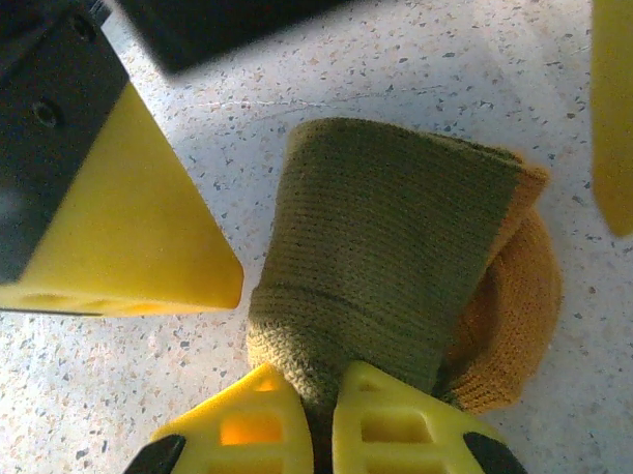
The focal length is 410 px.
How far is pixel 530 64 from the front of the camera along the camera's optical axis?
0.15 m

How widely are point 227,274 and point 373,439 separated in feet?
0.21

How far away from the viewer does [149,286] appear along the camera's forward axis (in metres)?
0.09

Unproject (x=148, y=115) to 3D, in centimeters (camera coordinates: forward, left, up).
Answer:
(9.9, 4.1, 3.0)

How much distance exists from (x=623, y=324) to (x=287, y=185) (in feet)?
0.32

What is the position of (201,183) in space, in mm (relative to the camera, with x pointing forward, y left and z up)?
(182, 52, 24)

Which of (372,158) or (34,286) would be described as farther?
(372,158)

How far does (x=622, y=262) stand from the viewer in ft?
0.37

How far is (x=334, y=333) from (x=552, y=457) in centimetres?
6.8

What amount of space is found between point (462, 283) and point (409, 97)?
9.1cm

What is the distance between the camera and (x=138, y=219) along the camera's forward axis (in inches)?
3.59

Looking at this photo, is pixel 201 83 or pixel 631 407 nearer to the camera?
pixel 631 407

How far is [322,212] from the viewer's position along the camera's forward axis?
0.311 ft

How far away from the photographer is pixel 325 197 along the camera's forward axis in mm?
96

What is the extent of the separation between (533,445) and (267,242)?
106 millimetres

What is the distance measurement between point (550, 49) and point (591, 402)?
4.85 inches

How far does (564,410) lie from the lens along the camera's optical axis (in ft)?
0.34

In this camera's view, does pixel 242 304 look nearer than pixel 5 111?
No

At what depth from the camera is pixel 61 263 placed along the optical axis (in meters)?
0.07

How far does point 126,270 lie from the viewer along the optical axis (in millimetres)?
86

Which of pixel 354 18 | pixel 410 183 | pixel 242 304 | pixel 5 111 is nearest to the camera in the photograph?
pixel 5 111

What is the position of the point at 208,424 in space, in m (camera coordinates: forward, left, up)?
(0.066, 0.018, -0.031)

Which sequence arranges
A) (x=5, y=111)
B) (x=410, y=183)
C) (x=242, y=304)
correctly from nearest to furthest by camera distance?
(x=5, y=111)
(x=410, y=183)
(x=242, y=304)
